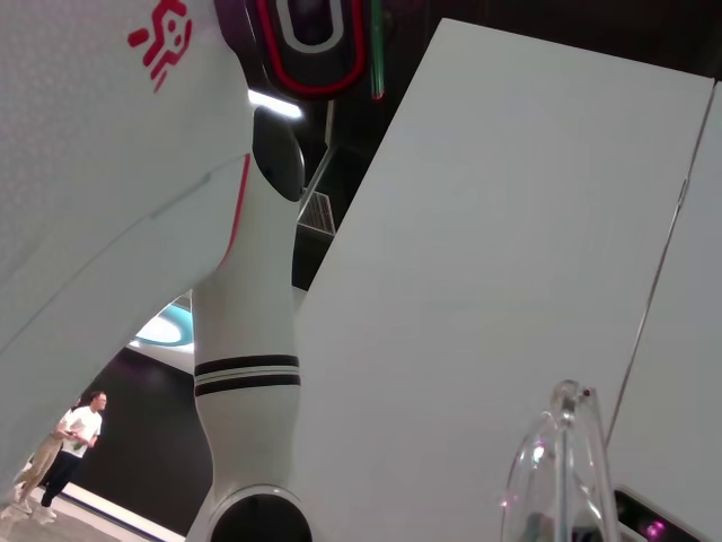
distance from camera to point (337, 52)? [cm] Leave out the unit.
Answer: 27.3
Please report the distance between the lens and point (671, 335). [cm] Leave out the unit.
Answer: 78.1
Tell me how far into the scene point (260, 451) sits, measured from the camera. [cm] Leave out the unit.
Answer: 38.8
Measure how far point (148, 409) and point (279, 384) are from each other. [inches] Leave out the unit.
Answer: 143.1
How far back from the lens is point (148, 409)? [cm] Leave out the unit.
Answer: 377.9
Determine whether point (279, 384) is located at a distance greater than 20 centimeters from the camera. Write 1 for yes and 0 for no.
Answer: 1
